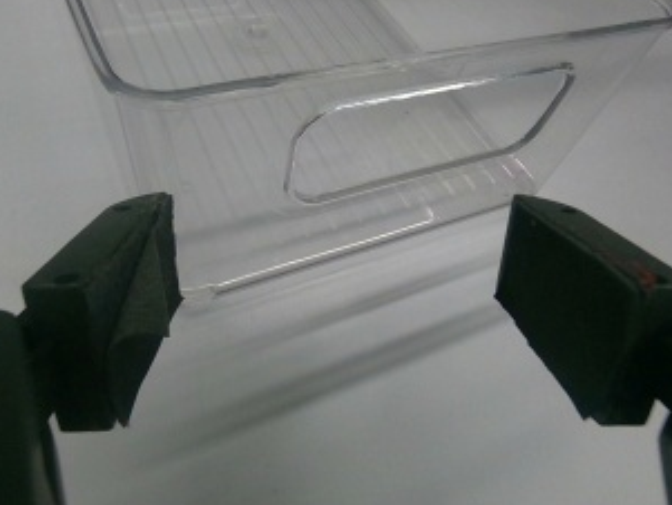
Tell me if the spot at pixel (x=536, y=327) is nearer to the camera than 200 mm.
Yes.
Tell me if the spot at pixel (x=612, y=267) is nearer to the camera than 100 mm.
Yes.
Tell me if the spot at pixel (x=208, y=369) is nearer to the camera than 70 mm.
No.
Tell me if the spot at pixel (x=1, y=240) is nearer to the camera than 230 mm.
Yes.
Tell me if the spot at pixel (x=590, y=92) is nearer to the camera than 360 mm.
Yes.
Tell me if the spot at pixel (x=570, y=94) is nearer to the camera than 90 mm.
No.
